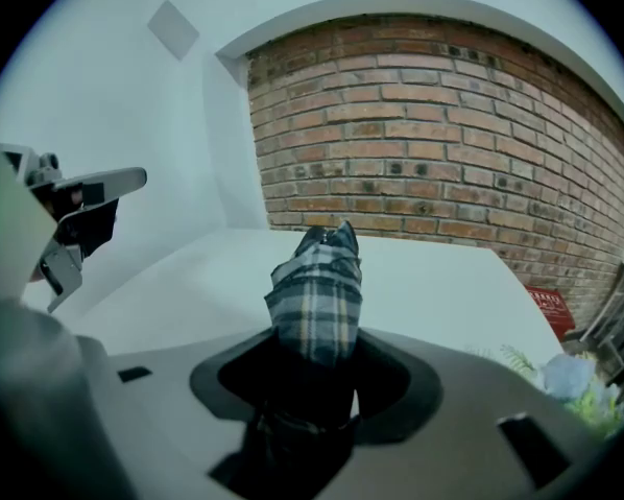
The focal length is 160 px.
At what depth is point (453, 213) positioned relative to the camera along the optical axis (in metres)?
0.406

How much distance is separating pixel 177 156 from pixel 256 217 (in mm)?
390

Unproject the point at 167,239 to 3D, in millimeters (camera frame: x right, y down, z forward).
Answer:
(-493, -36, 425)

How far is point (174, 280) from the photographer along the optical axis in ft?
0.873

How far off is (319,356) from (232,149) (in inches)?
25.44

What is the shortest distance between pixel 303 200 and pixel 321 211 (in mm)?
83

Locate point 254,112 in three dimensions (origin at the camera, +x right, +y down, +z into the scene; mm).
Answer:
(-225, -540, 479)

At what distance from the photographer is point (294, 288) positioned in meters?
0.086

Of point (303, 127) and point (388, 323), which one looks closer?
point (388, 323)

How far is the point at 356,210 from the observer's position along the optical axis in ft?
1.740

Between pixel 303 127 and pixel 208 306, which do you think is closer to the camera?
pixel 208 306

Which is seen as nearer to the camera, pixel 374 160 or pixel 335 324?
pixel 335 324

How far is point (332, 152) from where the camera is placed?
0.469 metres

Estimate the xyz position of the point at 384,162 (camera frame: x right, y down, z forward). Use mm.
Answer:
(225, -272, 427)

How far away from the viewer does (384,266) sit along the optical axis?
25.2 centimetres

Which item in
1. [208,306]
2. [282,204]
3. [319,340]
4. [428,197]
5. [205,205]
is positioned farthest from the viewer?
[282,204]

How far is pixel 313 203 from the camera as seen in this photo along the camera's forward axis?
0.576 meters

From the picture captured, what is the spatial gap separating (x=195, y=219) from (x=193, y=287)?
1.307 feet

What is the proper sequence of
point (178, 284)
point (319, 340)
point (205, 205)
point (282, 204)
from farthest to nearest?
point (282, 204) > point (205, 205) > point (178, 284) > point (319, 340)

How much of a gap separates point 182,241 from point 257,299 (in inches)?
18.76

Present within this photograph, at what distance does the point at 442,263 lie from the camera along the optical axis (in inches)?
9.25

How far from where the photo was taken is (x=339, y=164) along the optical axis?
0.479 m

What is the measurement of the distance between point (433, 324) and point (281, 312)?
172 millimetres
